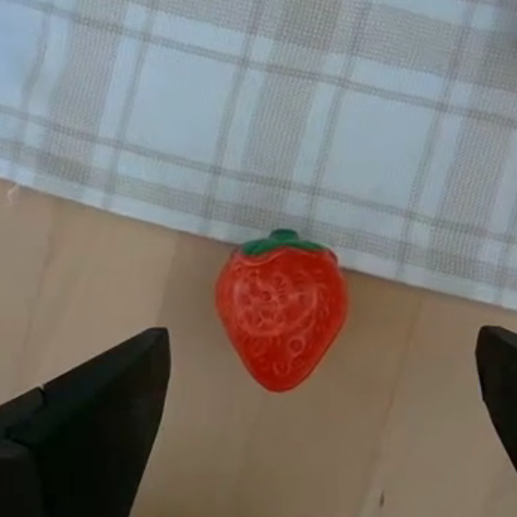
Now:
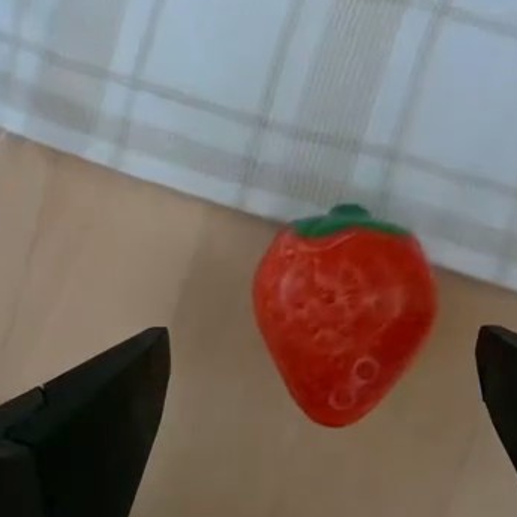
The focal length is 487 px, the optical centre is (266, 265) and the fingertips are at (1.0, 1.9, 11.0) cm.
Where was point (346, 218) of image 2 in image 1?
[278, 240]
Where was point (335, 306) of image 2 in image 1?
[271, 302]
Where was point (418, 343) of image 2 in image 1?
[334, 325]
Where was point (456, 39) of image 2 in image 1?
[356, 104]
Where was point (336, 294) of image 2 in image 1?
[271, 294]
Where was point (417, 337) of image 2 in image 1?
[332, 321]
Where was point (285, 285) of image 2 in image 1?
[237, 289]
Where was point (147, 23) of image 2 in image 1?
[126, 100]
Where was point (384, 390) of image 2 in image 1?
[314, 361]
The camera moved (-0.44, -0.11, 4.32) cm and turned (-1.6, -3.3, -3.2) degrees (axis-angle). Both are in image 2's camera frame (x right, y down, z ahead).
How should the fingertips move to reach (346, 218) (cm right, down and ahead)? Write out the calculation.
Match in image 1: (278, 240)
Lens distortion: small
Without the rotation = (278, 240) rotated by (1.6, 3.3, 3.2) degrees = (308, 228)
Disparity in x = 308 - 346 = -38 px
Pixels from centre = 308 - 266 = 42 px
Depth = (focal length * move right - pixels from centre * move ahead) / disparity = (487 * (-0.44) - 42 * 4.32) / (-38) = (-214.28 - 181.44) / (-38) = -395.72 / (-38) = 10.4 cm
Right of the camera = (x - centre x) * depth / focal length = (346 - 266) * 10.4 / 487 = 1.7 cm
Down from the camera = (y - centre y) * depth / focal length = (218 - 265) * 10.4 / 487 = -1.0 cm
Offset = (right, down, depth) - fingertips = (1.7, -1.0, 10.4) - (1.0, 1.9, 11.0) = (0.7, -2.9, -0.6) cm
Between the fingers? no
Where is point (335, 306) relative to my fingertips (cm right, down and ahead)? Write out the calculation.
Match in image 1: (271, 302)
Lens distortion: small
Without the rotation = (271, 302) rotated by (1.6, 3.3, 3.2) degrees = (297, 289)
Disparity in x = 297 - 335 = -38 px
Pixels from centre = 297 - 266 = 31 px
Depth = (focal length * move right - pixels from centre * move ahead) / disparity = (487 * (-0.44) - 31 * 4.32) / (-38) = (-214.28 - 133.92) / (-38) = -348.2 / (-38) = 9.2 cm
Right of the camera = (x - centre x) * depth / focal length = (335 - 266) * 9.2 / 487 = 1.3 cm
Down from the camera = (y - centre y) * depth / focal length = (306 - 265) * 9.2 / 487 = 0.8 cm
Offset = (right, down, depth) - fingertips = (1.3, 0.8, 9.2) - (1.0, 1.9, 11.0) = (0.3, -1.1, -1.8) cm
Between the fingers? maybe
